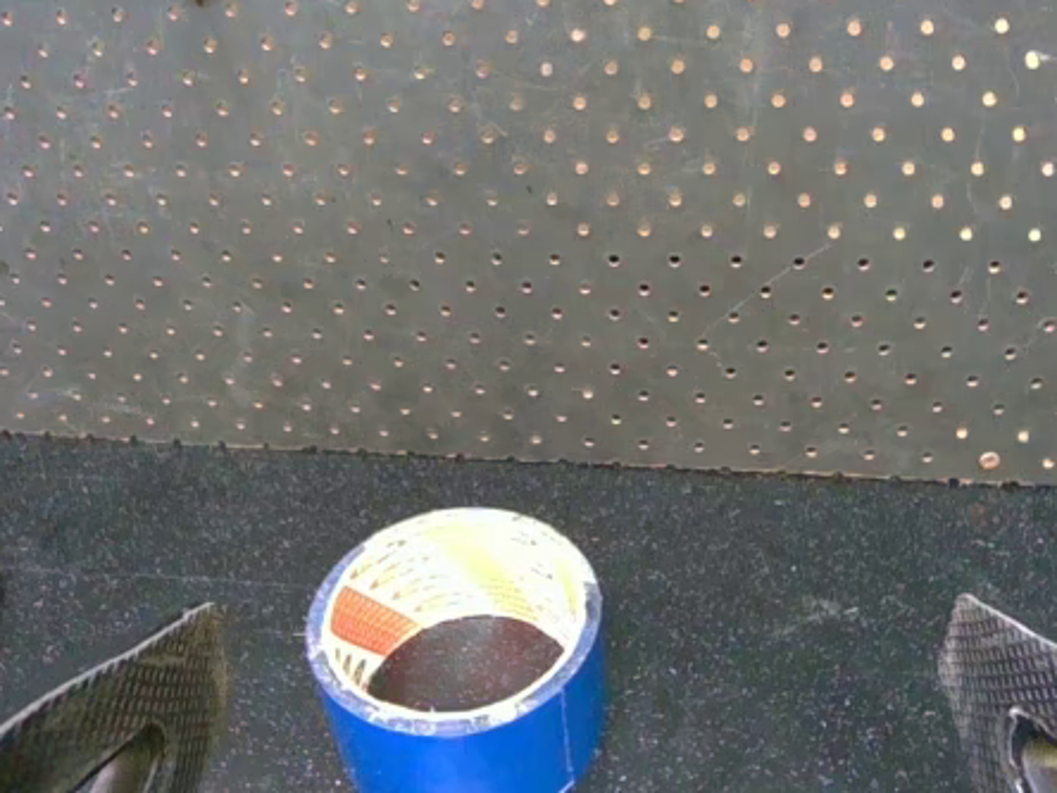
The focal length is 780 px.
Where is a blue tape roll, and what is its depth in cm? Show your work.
Pixel: (513, 746)
Opposite edges: (308, 650), (603, 650)
Apparent size = 603 − 308 = 295 px
Real size ≈ 8.6 cm
Depth = focal length × real size / apparent size = 780 × 8.6 / 295 = 22.7 cm
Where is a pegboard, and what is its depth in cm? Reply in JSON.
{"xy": [824, 205], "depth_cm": 30.7}
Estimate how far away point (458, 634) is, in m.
0.292
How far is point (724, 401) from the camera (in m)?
0.351
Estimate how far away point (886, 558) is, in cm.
31.5
